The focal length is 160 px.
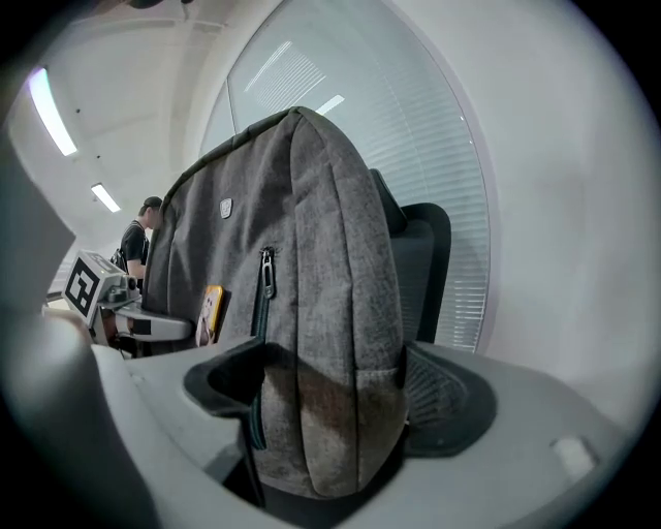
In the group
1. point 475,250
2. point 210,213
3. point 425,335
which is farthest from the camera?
point 475,250

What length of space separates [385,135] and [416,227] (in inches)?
12.05

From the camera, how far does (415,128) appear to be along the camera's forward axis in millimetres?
317

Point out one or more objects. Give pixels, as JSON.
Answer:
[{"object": "bag", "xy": [309, 258]}]

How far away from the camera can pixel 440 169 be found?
32.8 centimetres

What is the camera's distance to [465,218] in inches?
13.17

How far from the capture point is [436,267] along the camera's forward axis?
289 mm

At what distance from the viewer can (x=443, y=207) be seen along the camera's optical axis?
0.360 metres

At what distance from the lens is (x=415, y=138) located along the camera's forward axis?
0.331 m

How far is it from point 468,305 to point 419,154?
1.563ft

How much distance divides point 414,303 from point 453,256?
21.8 centimetres

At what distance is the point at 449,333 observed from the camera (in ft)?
1.497

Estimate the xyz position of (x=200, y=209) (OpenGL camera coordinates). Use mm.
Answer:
(-186, 78, -178)

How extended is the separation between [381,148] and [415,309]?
1.496 ft

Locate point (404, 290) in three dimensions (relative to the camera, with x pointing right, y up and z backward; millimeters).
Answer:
(161, -60, -325)

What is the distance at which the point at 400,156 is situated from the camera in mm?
377

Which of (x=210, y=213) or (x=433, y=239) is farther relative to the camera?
(x=433, y=239)
